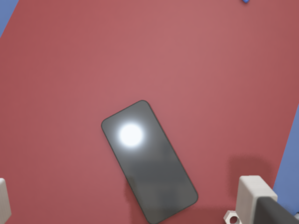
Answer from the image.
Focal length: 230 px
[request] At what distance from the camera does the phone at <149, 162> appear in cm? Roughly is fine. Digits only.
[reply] 29
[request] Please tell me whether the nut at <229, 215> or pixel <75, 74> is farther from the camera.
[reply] pixel <75, 74>
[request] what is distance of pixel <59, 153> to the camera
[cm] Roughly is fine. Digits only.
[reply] 31
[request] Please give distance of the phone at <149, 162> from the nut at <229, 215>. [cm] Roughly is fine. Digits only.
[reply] 12
